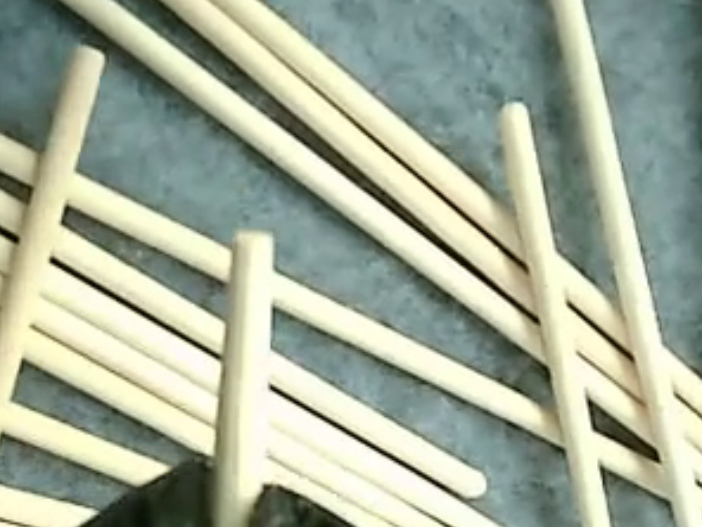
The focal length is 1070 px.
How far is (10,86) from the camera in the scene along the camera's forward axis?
18.5cm

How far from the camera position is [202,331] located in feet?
0.64

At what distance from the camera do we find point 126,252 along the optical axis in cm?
19.1

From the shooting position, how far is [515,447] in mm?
217

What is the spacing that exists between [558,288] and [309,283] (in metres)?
0.05

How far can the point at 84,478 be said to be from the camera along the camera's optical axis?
0.638 ft

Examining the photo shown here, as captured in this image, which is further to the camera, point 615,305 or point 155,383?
point 615,305

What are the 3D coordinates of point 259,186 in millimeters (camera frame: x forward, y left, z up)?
(198, 17, 14)

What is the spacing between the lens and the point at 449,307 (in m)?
0.21

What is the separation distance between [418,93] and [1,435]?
0.10 metres

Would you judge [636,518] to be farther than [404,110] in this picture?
Yes

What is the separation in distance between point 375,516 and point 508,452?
0.101ft

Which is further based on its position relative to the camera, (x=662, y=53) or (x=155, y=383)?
(x=662, y=53)

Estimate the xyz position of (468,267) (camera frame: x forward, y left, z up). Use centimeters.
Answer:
(21.0, -2.3, -0.1)

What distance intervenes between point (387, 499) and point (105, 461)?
0.06 metres

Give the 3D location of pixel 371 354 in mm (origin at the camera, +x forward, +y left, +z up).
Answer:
(207, -4, -18)

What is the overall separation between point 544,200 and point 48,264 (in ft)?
0.30

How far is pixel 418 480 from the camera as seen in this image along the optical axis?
0.683 ft

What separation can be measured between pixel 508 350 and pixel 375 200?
4.1 centimetres

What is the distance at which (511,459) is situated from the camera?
217mm

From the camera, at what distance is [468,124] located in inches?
8.23
